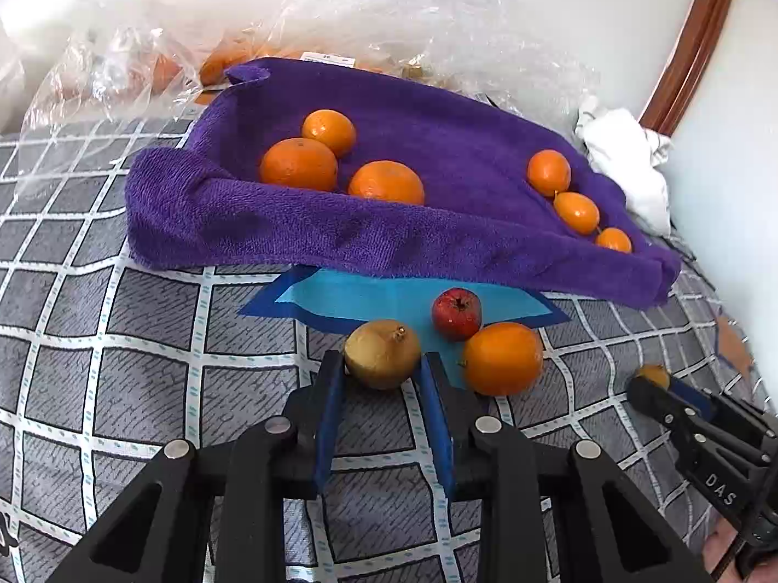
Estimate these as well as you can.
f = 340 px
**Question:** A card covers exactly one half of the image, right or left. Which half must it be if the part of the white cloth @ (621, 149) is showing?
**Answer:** Left.

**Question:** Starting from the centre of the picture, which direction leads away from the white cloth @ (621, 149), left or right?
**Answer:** Left.

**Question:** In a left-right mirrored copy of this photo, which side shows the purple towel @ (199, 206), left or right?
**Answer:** Right.

